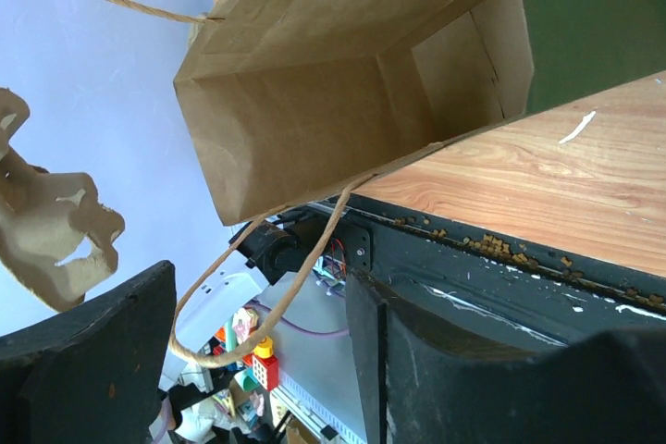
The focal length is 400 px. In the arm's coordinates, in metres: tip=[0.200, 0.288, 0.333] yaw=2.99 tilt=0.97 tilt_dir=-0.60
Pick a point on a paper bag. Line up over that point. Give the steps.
Paper bag: pixel (329, 88)
Where the gripper would land: (588, 119)
Offset right in the picture ~ -0.158 m
Offset up in the picture ~ 0.017 m
Picture right, in the arm's axes = (cos(yaw), sin(yaw)) = (cos(2.99), sin(2.99)) = (-0.989, 0.151)
Picture up, in the arm's axes = (-sin(yaw), cos(yaw)) = (-0.151, -0.989)
Move = offset right * picture right + offset up * picture up = -0.158 * (-0.989, 0.151) + 0.017 * (-0.151, -0.989) = (0.154, -0.041) m
Goal = tip + move = (0.200, 0.288) + (0.154, -0.041) = (0.354, 0.247) m
Distance to move = sqrt(0.154**2 + (-0.041)**2) = 0.159 m
Lined up already (within 0.02 m)? 0.159 >= 0.02, so no
